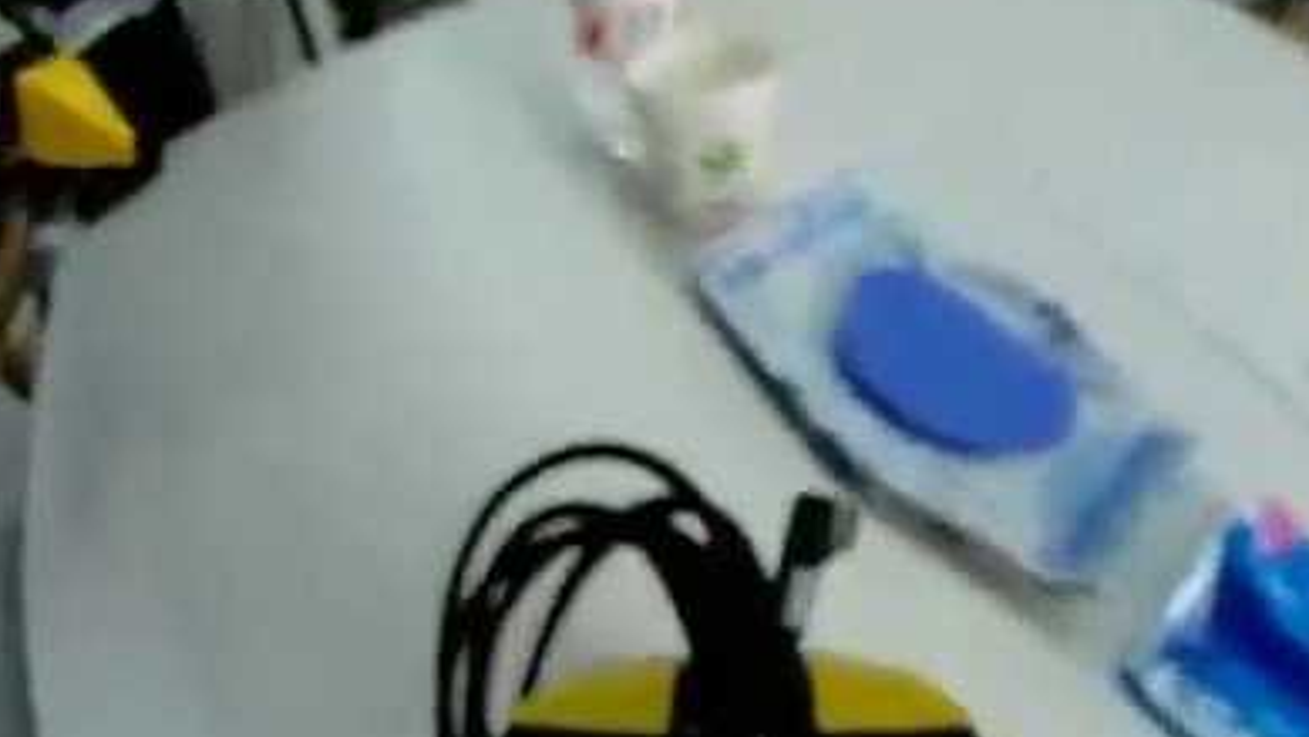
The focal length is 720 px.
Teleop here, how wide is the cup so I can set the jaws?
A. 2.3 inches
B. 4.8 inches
A.
